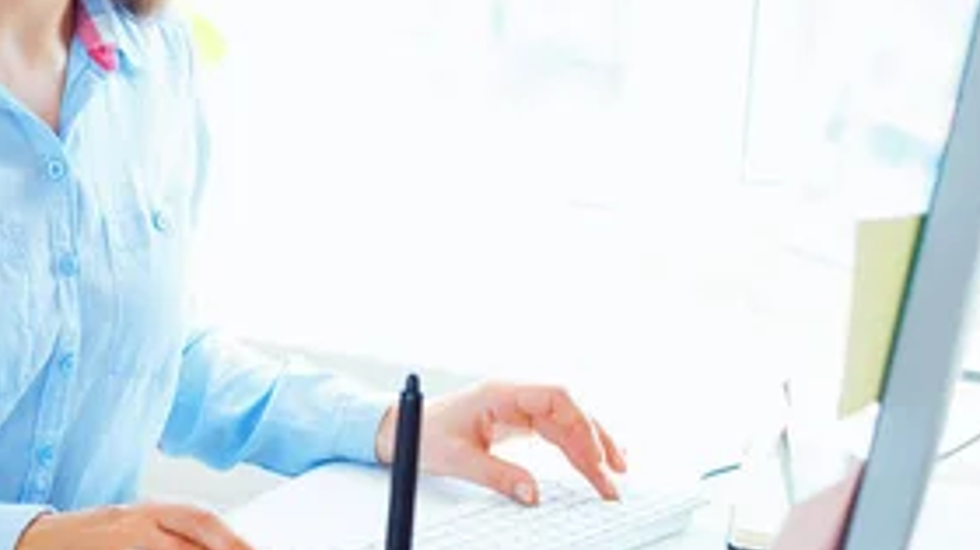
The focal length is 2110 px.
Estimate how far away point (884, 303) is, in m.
0.799
